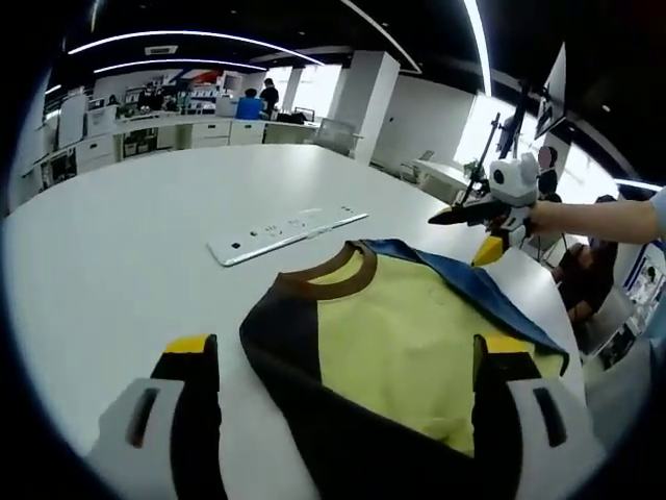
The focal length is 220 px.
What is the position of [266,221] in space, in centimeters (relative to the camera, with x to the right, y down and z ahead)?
(-11.0, -3.4, 30.3)

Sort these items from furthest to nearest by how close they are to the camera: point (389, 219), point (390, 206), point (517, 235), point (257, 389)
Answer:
point (390, 206)
point (389, 219)
point (517, 235)
point (257, 389)

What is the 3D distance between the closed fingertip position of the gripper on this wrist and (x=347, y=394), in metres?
0.055

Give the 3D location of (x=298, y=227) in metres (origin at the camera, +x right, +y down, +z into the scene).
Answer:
(-0.065, -0.025, 0.311)

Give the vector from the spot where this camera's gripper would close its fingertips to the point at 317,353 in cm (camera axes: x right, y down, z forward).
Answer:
(-1.7, 3.2, 2.8)

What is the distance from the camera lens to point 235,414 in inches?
3.88

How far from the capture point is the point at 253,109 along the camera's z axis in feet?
5.954

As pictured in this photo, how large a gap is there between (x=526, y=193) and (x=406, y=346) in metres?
0.258

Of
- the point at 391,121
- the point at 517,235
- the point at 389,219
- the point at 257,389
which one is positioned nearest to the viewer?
the point at 257,389

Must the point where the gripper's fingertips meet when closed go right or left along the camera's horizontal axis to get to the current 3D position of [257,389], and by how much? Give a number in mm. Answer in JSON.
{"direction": "left", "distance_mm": 57}

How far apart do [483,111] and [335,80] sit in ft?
11.547

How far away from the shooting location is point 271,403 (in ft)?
0.376

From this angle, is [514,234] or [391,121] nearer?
[514,234]

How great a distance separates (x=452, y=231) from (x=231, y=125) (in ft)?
6.658

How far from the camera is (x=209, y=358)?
0.073 meters

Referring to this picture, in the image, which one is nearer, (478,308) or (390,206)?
(478,308)

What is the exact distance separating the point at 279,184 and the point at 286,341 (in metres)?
0.357

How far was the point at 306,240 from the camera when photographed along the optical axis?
0.960 ft

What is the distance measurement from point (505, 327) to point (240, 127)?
2266 mm

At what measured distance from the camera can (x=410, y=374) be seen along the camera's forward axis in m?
0.152

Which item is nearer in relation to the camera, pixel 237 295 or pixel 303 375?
pixel 303 375

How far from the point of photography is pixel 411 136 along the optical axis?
421.6 centimetres

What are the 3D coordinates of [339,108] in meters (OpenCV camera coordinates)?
(-0.068, -2.637, 3.680)

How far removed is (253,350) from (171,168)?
1.686 ft

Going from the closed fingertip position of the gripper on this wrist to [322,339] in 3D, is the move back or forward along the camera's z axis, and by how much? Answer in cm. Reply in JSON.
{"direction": "forward", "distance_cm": 4.0}

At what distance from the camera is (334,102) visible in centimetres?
437.5

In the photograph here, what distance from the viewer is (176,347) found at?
0.068 meters
